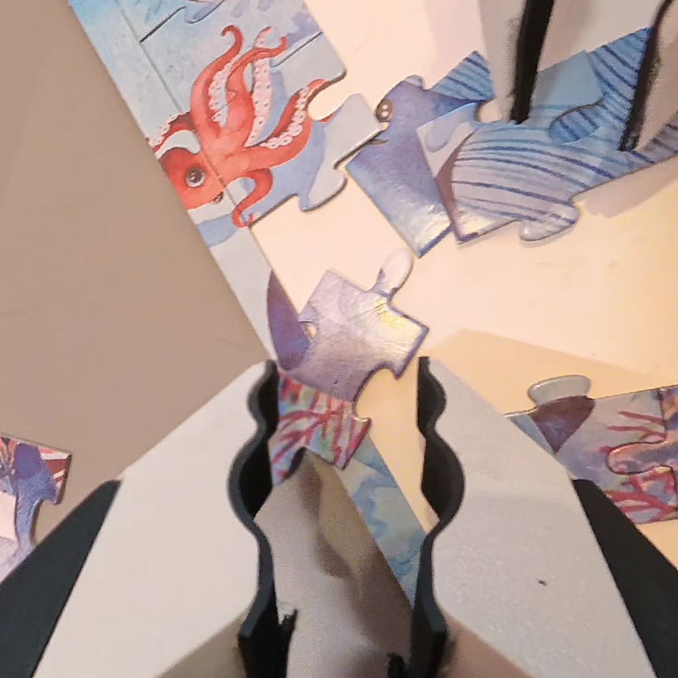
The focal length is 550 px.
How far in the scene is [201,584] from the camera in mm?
71

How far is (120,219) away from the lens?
18.0 centimetres

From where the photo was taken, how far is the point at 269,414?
12.5 cm

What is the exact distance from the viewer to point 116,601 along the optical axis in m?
0.068

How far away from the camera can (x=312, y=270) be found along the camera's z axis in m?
0.165

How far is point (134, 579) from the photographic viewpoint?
71mm

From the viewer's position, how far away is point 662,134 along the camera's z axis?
151mm

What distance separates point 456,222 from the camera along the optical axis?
158 millimetres

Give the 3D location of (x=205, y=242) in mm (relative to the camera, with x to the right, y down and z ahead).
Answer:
(-40, -27, 173)

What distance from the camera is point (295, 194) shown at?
169mm

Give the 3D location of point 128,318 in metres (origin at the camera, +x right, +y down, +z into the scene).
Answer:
(-0.065, -0.004, 0.174)
